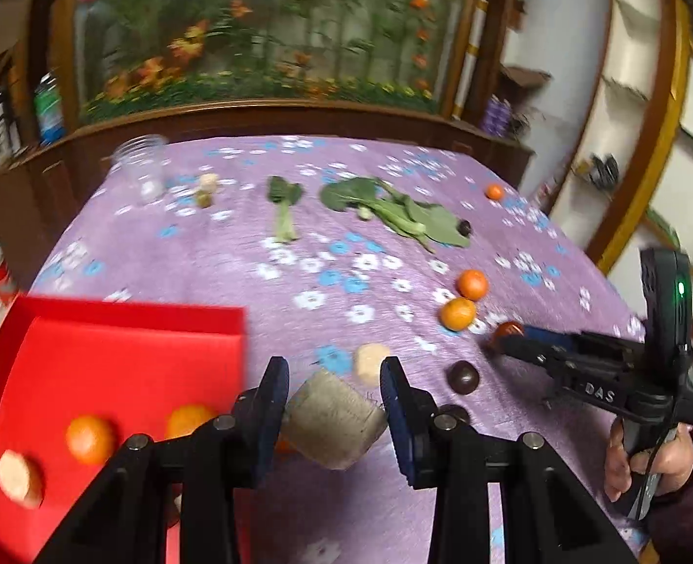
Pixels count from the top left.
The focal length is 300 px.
- Tell which is farther away: the tan-brown fruit chunk at (331, 419) or the red tray at (107, 348).
- The red tray is deeper.
- How much further from the lens than pixel (379, 342) is pixel (439, 180) in metres? No need to be exact.
- Roughly 0.30 m farther from the camera.
- how far past pixel (287, 179) is pixel (510, 165), depth-wise
Measure in metres. No need to be exact.
- I'd say 1.00 m.
